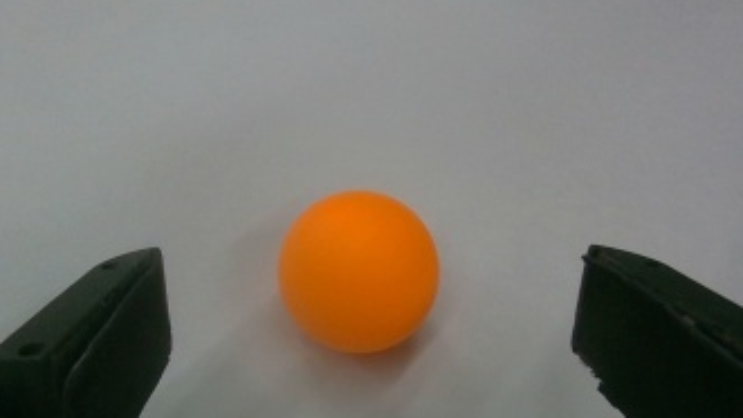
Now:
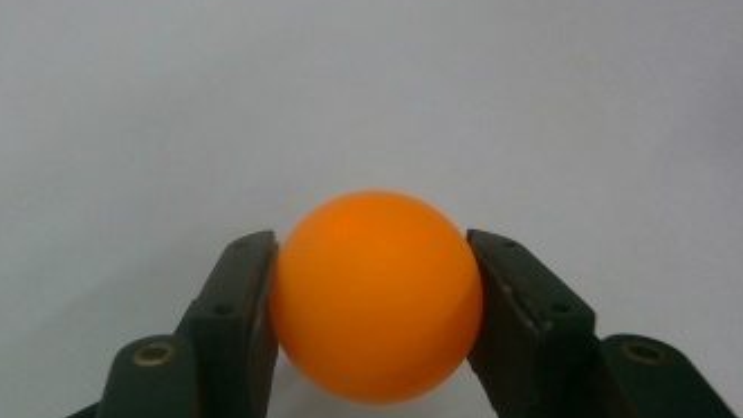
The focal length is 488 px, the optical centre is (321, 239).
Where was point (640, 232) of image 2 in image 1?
out of view
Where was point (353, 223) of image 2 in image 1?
moved
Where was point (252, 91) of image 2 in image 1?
[178, 229]
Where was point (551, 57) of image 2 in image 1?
[554, 174]
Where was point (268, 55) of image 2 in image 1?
[204, 180]
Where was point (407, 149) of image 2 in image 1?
hidden
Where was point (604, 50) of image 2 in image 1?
[618, 163]
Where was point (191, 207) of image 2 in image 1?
hidden
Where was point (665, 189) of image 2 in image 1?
hidden
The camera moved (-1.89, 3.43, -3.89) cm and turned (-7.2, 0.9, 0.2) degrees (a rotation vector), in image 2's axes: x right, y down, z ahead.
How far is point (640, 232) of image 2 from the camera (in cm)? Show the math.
Same point in image 1: out of view, so can't triangulate
Depth by eye: about 17.6 cm
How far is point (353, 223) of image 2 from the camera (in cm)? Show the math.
Same point in image 1: it moved, so can't triangulate
Depth by eye: about 7.0 cm
